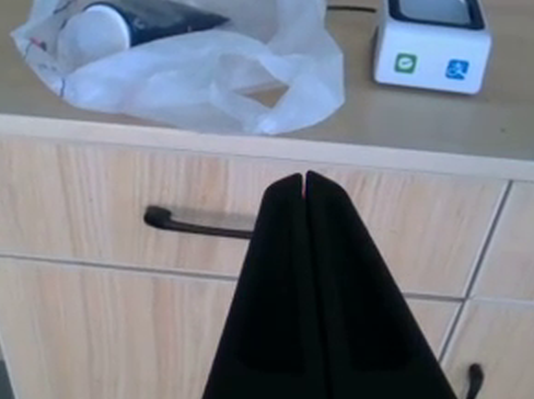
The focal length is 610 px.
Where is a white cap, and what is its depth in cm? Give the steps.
Position in the image: (96, 34)
Edge pixels: (59, 45), (123, 22)
Apparent size = √((123 − 59)² + (45 − 22)²) = 68 px
Real size ≈ 5.6 cm
Depth = focal length × real size ÷ apparent size = 610 × 5.6 ÷ 68 = 50.2 cm
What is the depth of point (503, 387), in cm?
63.5
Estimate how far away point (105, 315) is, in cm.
59.4
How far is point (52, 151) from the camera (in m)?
0.479
